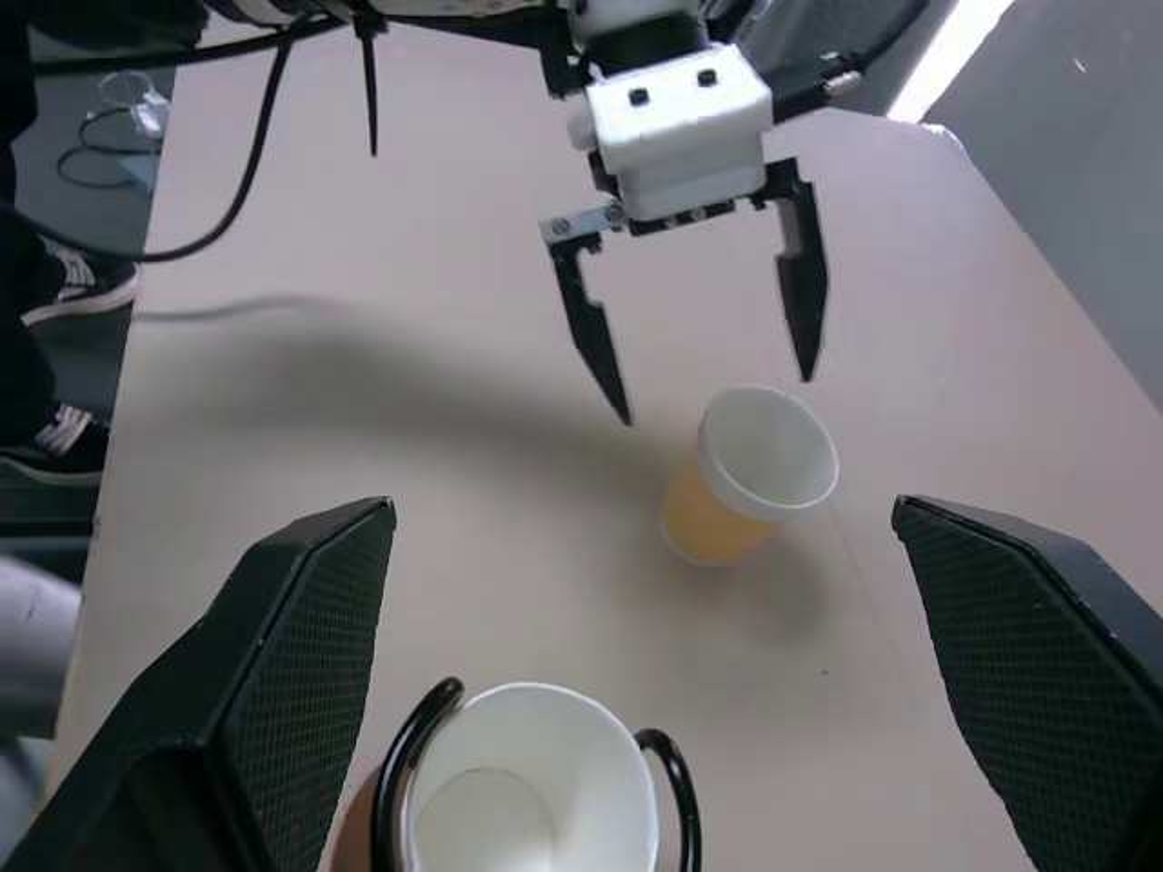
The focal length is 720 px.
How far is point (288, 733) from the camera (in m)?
0.067
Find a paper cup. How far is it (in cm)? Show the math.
Position in the image: (765, 464)
Edges: (662, 522), (815, 417)
Apparent span = √((815 - 662)² + (522 - 417)²) = 186 px
Real span ≈ 9.6 cm
Depth = focal length · real span / apparent span = 720 · 9.6 / 186 = 37.2 cm
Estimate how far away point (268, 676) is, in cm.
6.4
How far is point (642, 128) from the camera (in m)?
0.190
